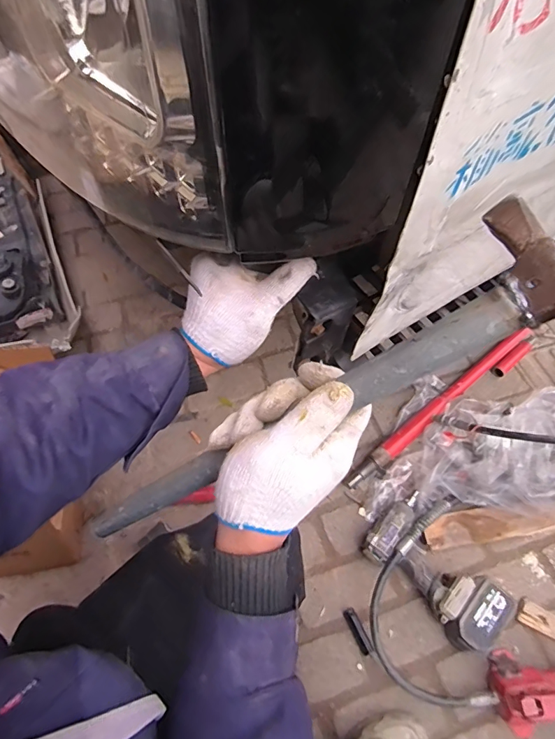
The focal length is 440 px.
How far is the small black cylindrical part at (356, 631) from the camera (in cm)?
79.2
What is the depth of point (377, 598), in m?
0.766
